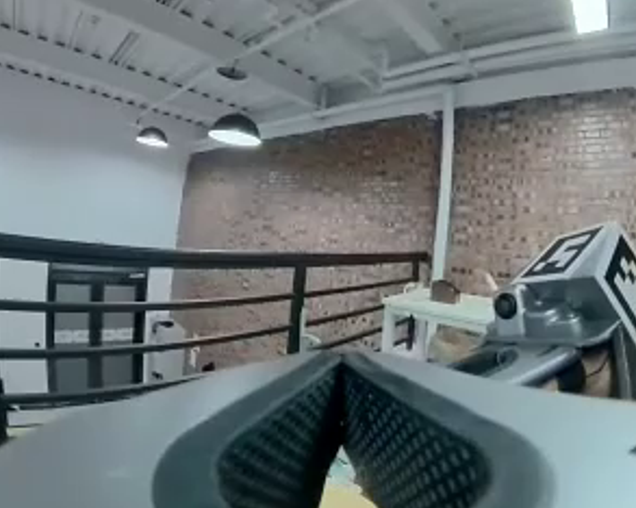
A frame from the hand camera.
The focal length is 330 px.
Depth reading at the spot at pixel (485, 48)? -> 2.77 m
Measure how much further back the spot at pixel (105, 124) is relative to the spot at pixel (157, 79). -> 1.33 m
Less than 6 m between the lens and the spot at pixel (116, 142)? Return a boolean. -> false
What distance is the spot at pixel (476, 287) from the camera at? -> 3.66 m
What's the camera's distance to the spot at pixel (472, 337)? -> 3.72 m
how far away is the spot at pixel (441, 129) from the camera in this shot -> 3.92 m
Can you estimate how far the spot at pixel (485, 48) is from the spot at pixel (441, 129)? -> 1.27 m
